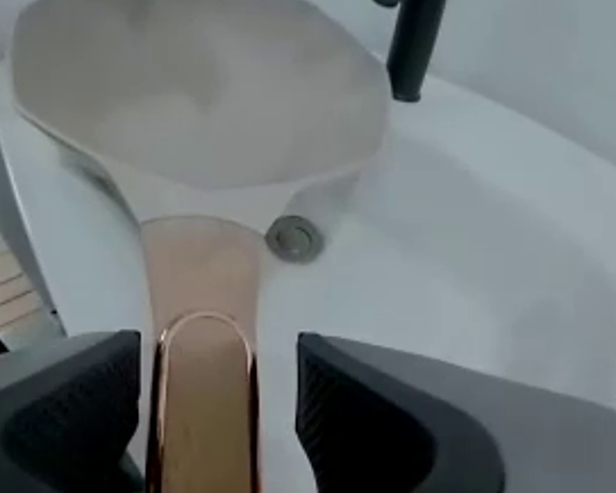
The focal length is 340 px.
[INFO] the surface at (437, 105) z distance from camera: 33.1 cm
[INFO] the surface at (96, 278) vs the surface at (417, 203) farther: the surface at (417, 203)
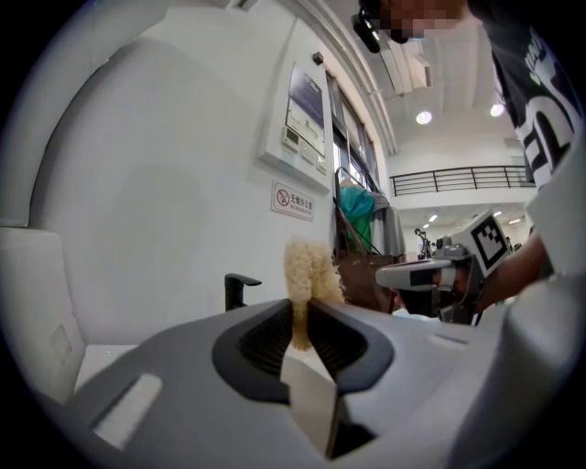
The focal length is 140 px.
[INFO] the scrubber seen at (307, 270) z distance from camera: 10.6 cm
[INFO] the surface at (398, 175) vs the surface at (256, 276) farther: the surface at (398, 175)
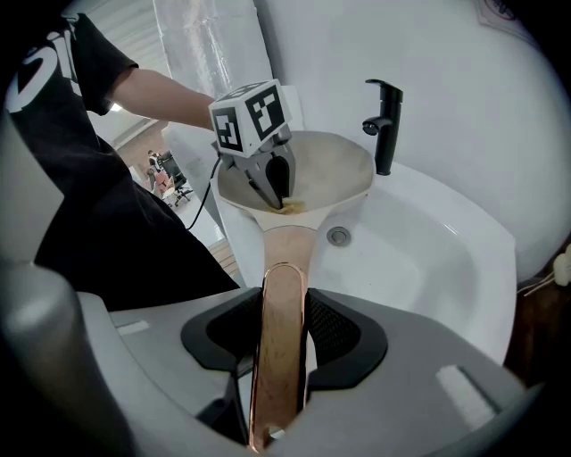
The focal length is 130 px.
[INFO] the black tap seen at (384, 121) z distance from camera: 16.1 cm
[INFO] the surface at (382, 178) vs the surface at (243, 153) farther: the surface at (382, 178)
